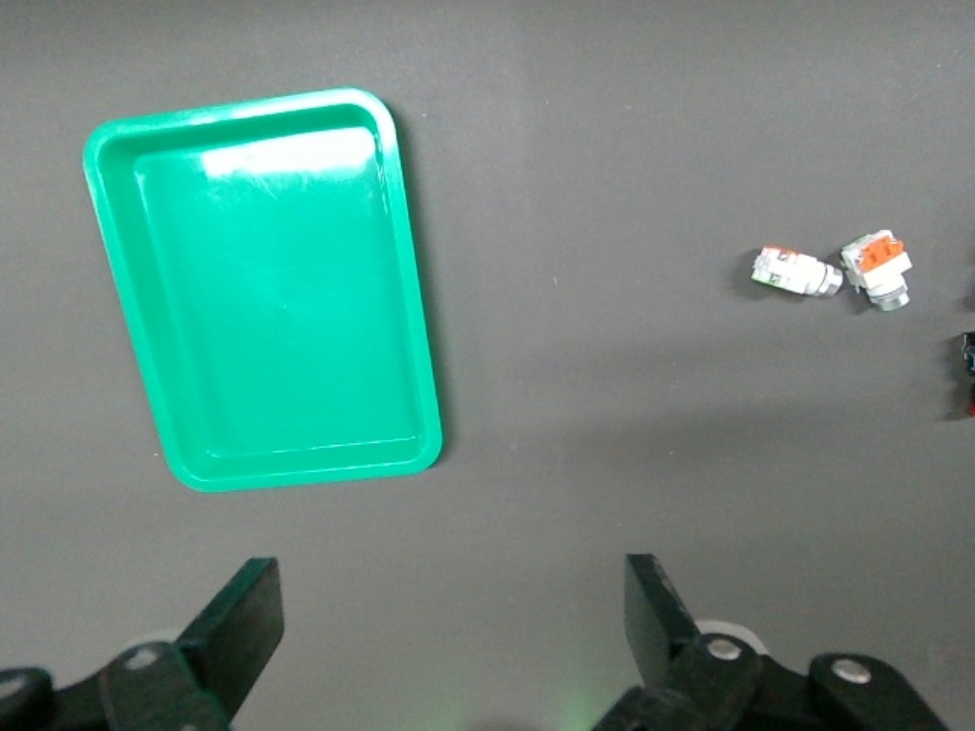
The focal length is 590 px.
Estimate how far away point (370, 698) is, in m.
0.65
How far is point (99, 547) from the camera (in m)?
0.61
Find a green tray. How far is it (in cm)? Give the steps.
Location: (255, 220)
Edge pixels: (233, 104), (291, 484)
Apparent size = √((291 - 233)² + (484 - 104)²) = 384 px
Real size ≈ 33.3 cm
Distance from the camera = focal length · real size / apparent size = 590 · 33.3 / 384 = 51.2 cm
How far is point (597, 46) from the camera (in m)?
0.47
